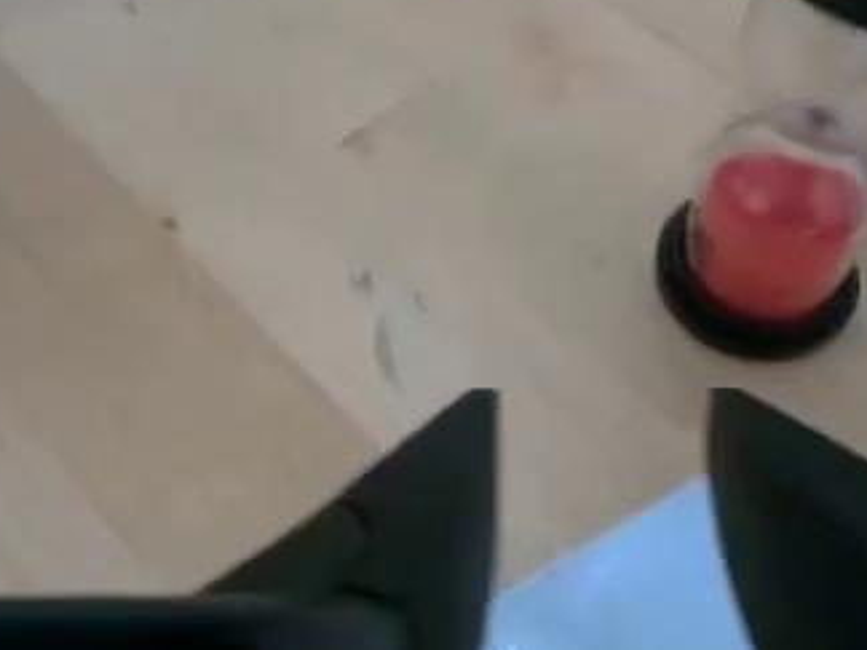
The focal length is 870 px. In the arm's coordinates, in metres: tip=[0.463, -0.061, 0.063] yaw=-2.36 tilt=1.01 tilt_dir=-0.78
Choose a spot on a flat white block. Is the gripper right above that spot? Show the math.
Flat white block: at (627, 643)
Spot straight below the gripper: (580, 559)
Offset right in the picture ≈ 0.007 m
Offset up in the picture ≈ -0.014 m
Picture right, in the arm's axes = (cos(yaw), sin(yaw)) = (cos(-2.36), sin(-2.36)) = (-0.710, -0.704)
Picture up, in the arm's axes = (-sin(yaw), cos(yaw)) = (0.704, -0.710)
Move = offset right × picture right + offset up × picture up = 0.007 × (-0.710, -0.704) + (-0.014) × (0.704, -0.710) = (-0.015, 0.005) m
Target = tip + move = (0.463, -0.061) + (-0.015, 0.005) = (0.448, -0.056) m
Distance to move = √((-0.015)² + 0.005²) = 0.016 m
Lined up (within 0.02 m)? 0.016 < 0.02, so yes
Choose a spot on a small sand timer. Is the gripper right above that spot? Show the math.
Small sand timer: at (809, 108)
Spot straight below the gripper: (580, 559)
Offset right in the picture ≈ 0.038 m
Offset up in the picture ≈ 0.058 m
Picture right, in the arm's axes = (cos(yaw), sin(yaw)) = (cos(-2.36), sin(-2.36)) = (-0.710, -0.704)
Picture up, in the arm's axes = (-sin(yaw), cos(yaw)) = (0.704, -0.710)
Move = offset right × picture right + offset up × picture up = 0.038 × (-0.710, -0.704) + 0.058 × (0.704, -0.710) = (0.014, -0.068) m
Target = tip + move = (0.463, -0.061) + (0.014, -0.068) = (0.477, -0.129) m
Distance to move = √(0.014² + (-0.068)²) = 0.069 m
Lined up (within 0.02 m)? 0.069 ≥ 0.02, so no
